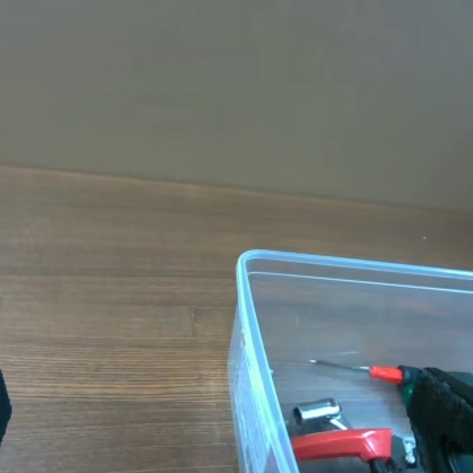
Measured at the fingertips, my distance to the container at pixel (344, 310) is 10 inches.
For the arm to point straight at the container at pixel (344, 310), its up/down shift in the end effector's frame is 5 inches down.
